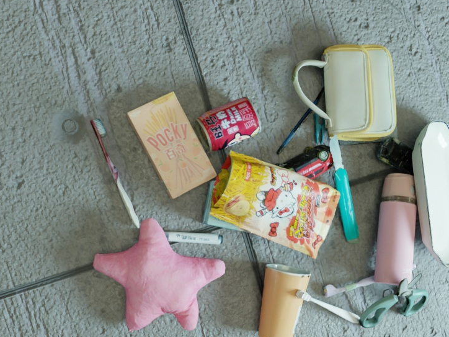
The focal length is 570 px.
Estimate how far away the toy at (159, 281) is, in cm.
90.4
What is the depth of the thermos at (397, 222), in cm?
102.9
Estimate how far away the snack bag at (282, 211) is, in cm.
91.9
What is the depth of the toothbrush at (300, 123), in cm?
100.9
